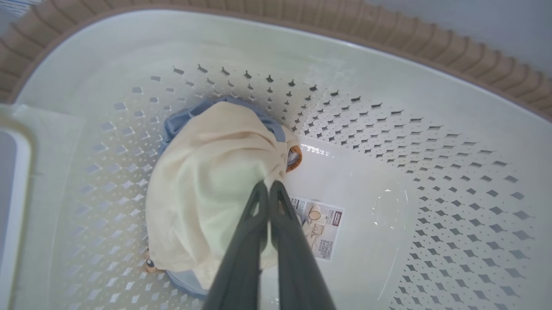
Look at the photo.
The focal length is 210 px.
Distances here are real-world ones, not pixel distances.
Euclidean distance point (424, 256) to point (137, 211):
26 centimeters.
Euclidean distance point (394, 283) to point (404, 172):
12 centimeters.
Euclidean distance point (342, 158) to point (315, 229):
8 centimeters.
